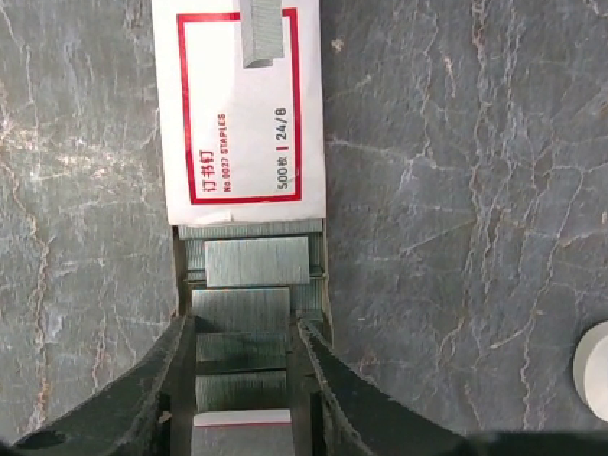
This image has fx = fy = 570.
Checking: how far is point (298,274) from point (296,171)?
A. 2.9 cm
B. 1.7 cm
A
Checking: how far is point (275,230) from point (137,28)?
A. 3.5 cm
B. 2.0 cm
C. 5.9 cm
C
Checking: how far is point (142,325) from point (471,179)?
A. 1.6 cm
B. 5.3 cm
C. 3.0 cm
D. 9.7 cm
D
If I'm looking through this camera, how far away is point (137,28)?
A. 13.5 cm
B. 6.7 cm
A
